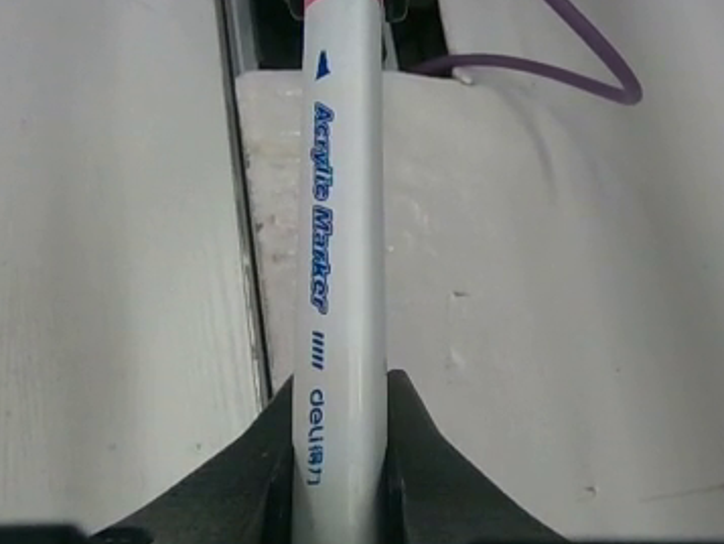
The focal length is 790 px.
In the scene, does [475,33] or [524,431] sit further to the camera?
[475,33]

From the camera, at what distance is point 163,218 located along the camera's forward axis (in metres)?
0.381

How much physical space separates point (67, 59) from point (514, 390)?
0.276 m

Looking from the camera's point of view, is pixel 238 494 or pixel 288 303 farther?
pixel 288 303

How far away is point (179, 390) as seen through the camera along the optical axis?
355 millimetres

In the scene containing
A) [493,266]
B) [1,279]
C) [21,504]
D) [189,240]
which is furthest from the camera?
[493,266]

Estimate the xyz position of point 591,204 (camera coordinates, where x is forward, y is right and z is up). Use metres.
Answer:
(0.442, 0.129, 0.038)

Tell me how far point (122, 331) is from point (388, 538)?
0.286 metres

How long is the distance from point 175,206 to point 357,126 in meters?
0.286

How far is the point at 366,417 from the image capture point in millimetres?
101

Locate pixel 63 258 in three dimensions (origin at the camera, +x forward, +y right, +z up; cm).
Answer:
(36.3, -13.5, 0.6)

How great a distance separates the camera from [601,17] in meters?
0.492

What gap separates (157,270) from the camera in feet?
1.219

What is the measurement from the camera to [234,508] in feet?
0.271

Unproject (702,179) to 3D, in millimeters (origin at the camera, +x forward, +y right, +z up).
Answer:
(470, 205, 56)

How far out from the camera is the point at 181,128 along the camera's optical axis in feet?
1.311

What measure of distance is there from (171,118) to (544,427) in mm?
241

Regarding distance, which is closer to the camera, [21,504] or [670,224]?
[21,504]

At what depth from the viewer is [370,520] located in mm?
97

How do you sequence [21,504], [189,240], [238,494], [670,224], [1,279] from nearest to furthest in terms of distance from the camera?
[238,494] → [21,504] → [1,279] → [189,240] → [670,224]

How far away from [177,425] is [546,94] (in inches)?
10.95

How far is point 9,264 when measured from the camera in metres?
0.356

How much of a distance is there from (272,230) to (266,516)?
1.021ft
